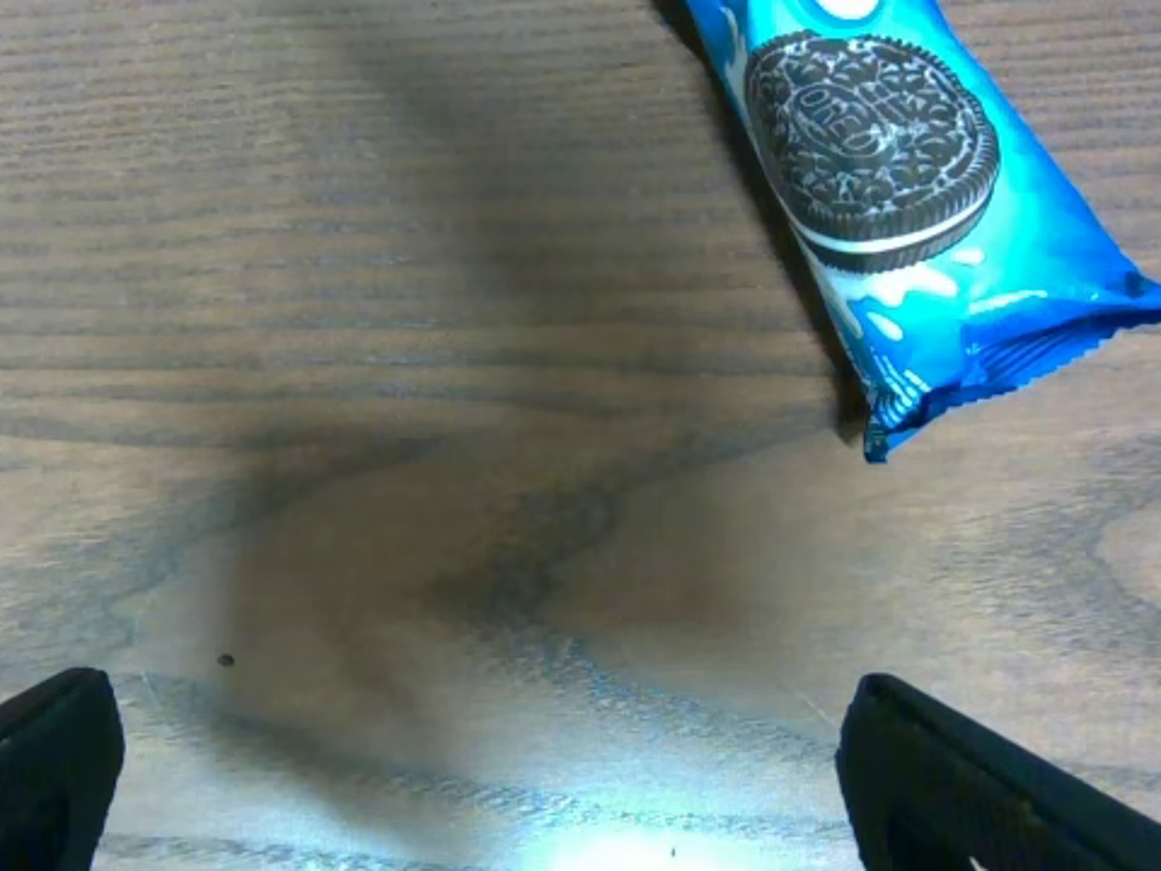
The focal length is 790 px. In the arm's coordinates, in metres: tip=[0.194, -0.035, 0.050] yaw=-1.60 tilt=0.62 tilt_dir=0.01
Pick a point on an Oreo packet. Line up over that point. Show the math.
Oreo packet: pixel (980, 281)
Going straight down, the gripper lands at: (479, 656)
Error right in the picture ≈ 0.082 m
Error up in the picture ≈ 0.064 m
Picture right, in the arm's axes = (cos(yaw), sin(yaw)) = (cos(-1.60), sin(-1.60)) = (-0.029, -1.000)
Picture up, in the arm's axes = (-sin(yaw), cos(yaw)) = (1.000, -0.029)
Move = error right × picture right + error up × picture up = 0.082 × (-0.029, -1.000) + 0.064 × (1.000, -0.029) = (0.062, -0.084) m
New position = tip + move = (0.194, -0.035) + (0.062, -0.084) = (0.256, -0.119) m
Distance to move = √(0.062² + (-0.084)²) = 0.104 m
Lined up already (within 0.02 m)? 0.104 ≥ 0.02, so no
